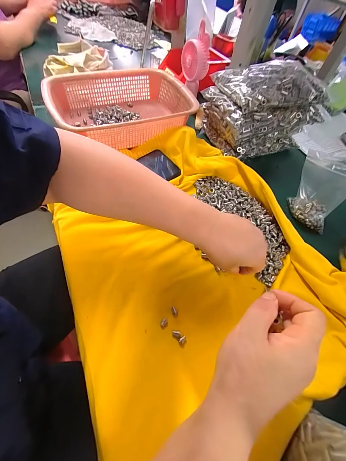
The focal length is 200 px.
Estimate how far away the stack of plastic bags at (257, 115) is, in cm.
45.0
